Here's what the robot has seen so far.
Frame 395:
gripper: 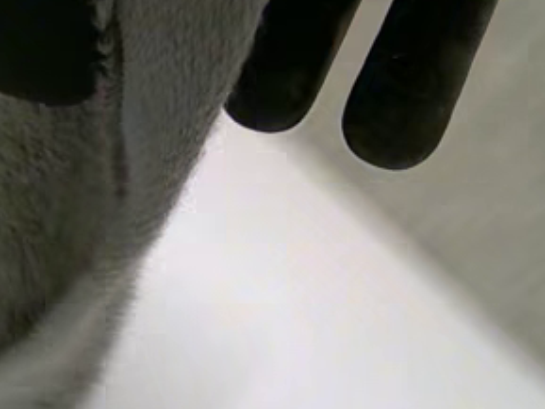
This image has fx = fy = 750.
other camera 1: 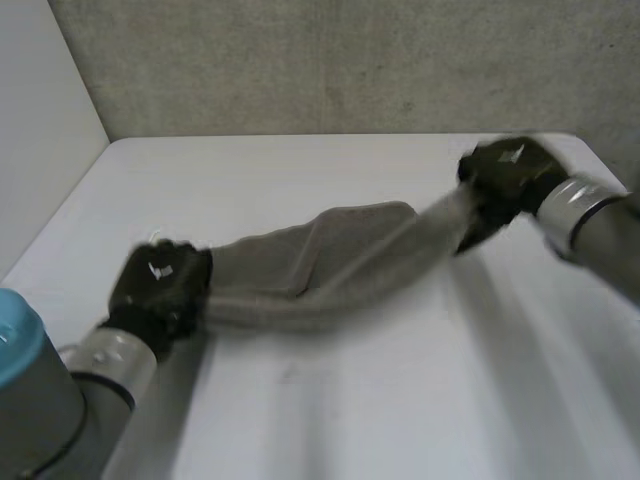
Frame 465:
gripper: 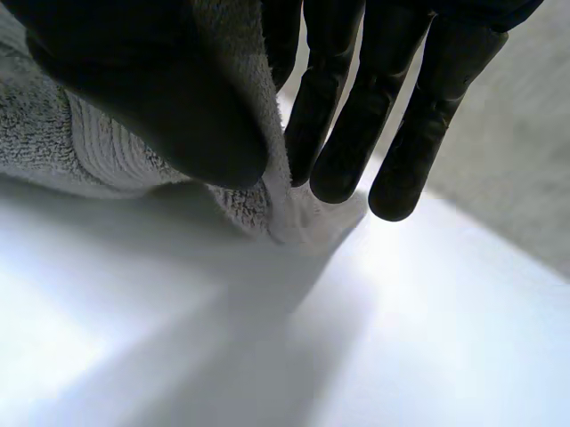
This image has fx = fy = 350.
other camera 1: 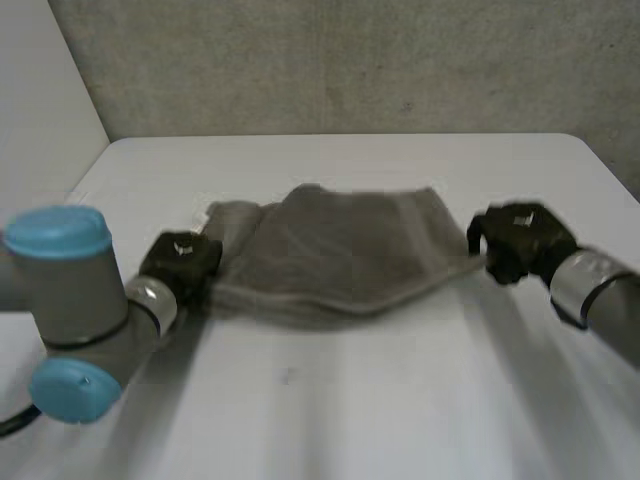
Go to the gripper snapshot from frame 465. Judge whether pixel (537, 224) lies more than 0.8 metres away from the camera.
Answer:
No
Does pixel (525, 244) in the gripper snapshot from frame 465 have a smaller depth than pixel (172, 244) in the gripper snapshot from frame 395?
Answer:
No
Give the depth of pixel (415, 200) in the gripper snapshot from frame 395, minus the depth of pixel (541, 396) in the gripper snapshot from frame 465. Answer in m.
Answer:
0.369 metres
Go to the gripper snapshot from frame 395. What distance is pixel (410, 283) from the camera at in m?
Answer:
Approximately 0.568 metres
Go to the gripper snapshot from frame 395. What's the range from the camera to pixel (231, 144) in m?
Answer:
Approximately 0.538 metres
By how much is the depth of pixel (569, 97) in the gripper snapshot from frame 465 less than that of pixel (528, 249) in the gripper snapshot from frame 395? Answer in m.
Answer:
0.147 metres
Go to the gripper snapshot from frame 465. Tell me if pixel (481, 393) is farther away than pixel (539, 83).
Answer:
No
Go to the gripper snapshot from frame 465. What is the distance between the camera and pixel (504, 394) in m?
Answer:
Approximately 0.284 metres
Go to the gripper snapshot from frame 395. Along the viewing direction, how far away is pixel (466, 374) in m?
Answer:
Approximately 0.521 metres
